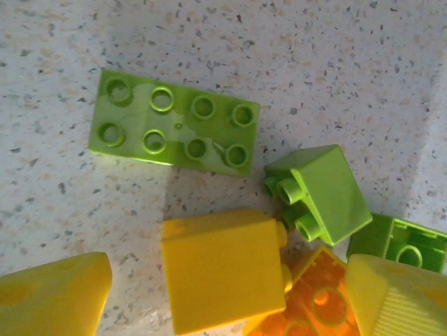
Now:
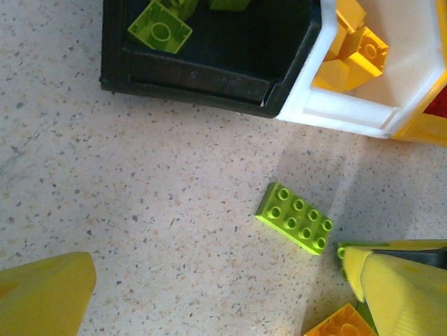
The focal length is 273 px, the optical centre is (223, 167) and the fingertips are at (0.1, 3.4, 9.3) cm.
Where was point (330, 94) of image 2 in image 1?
out of view
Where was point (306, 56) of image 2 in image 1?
out of view
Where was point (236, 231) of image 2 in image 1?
[64, 192]
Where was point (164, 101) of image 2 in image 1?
out of view
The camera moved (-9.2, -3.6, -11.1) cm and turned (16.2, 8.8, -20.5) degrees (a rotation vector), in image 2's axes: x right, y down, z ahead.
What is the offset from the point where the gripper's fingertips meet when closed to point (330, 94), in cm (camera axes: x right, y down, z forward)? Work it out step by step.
Match in image 1: out of view, so can't triangulate
Depth ≈ 20.0 cm
Right of the camera = (x − centre x) × depth ÷ focal length = (330 − 223) × 20.0 ÷ 273 = 7.8 cm
Down from the camera = (y − centre y) × depth ÷ focal length = (94 − 167) × 20.0 ÷ 273 = -5.3 cm
From the fingertips = (right, down, depth) − fingertips = (7.8, -5.3, 20.0) − (0.1, 3.4, 9.3) = (7.7, -8.7, 10.7) cm
Would closing now pinch that exact spot? no
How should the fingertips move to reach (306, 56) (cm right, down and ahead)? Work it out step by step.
Match in image 1: out of view, so can't triangulate
Depth ≈ 16.7 cm
Right of the camera = (x − centre x) × depth ÷ focal length = (306 − 223) × 16.7 ÷ 273 = 5.1 cm
Down from the camera = (y − centre y) × depth ÷ focal length = (56 − 167) × 16.7 ÷ 273 = -6.8 cm
From the fingertips = (right, down, depth) − fingertips = (5.1, -6.8, 16.7) − (0.1, 3.4, 9.3) = (5.0, -10.2, 7.4) cm
Would closing now pinch that exact spot? no
